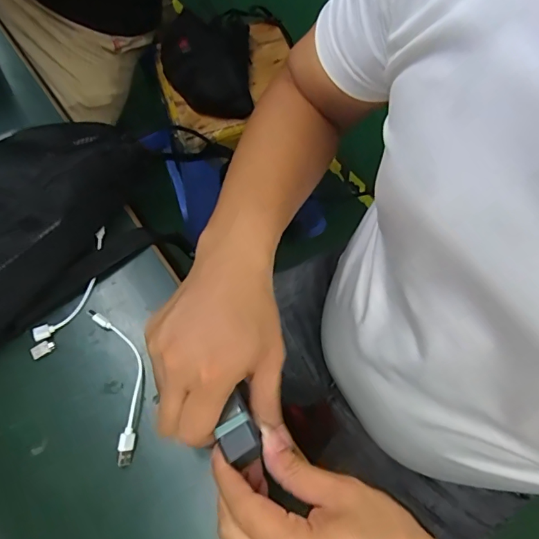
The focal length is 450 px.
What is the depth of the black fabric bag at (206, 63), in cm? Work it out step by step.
Edge pixels: (200, 17), (201, 115)
Actual size ≈ 20.4 cm
Apparent size = √((201 - 200)² + (115 - 17)²) = 98 px
Depth = focal length · actual size / apparent size = 450 · 20.4 / 98 = 93.7 cm
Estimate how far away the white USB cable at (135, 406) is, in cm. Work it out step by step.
Edge pixels: (98, 312), (127, 466)
Actual size ≈ 14.4 cm
Apparent size = √((127 - 98)² + (466 - 312)²) = 157 px
Depth = focal length · actual size / apparent size = 450 · 14.4 / 157 = 41.3 cm
